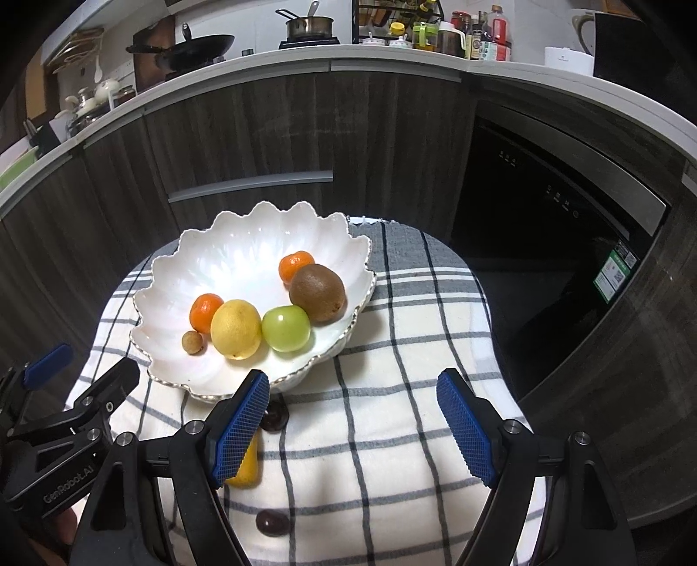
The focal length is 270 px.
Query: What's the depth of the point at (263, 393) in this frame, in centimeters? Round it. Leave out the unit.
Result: 10
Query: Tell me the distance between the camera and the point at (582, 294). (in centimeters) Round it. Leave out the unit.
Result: 31
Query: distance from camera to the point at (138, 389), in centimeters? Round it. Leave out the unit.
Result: 23
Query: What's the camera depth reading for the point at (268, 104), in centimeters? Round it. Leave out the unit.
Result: 56
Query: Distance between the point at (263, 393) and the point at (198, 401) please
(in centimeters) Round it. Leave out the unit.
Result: 19
